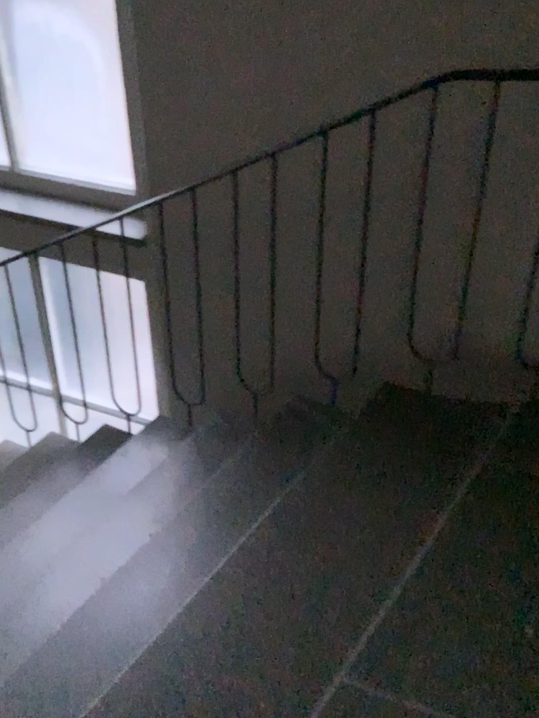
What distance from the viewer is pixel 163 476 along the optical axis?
2512 millimetres

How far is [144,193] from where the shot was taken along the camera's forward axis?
3.11 metres

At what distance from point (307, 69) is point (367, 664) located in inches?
67.9

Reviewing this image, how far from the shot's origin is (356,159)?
256 centimetres

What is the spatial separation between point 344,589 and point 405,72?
148 centimetres

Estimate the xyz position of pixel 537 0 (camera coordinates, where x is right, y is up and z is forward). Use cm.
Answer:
(71, 95, 209)

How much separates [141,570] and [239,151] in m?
1.43

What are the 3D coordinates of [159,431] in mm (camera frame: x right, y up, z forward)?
(-403, -264, 3005)

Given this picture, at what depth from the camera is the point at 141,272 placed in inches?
129

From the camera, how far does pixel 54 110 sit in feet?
10.7

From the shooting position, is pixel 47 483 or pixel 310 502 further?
pixel 47 483

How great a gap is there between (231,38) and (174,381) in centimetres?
132

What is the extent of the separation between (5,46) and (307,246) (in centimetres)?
152

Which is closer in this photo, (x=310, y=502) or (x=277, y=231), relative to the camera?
(x=310, y=502)

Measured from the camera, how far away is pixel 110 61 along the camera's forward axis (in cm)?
302

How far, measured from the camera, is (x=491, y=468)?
206 centimetres

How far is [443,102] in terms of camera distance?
2.29 m

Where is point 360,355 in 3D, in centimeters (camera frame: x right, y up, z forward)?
(33, 1, 291)

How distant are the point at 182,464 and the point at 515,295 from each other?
118 centimetres

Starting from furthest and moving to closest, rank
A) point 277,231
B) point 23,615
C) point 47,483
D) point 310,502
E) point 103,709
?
point 47,483 → point 277,231 → point 23,615 → point 310,502 → point 103,709

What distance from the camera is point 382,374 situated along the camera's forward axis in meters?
2.92

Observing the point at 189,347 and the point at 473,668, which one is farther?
the point at 189,347

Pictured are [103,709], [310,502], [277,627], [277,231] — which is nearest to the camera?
[103,709]
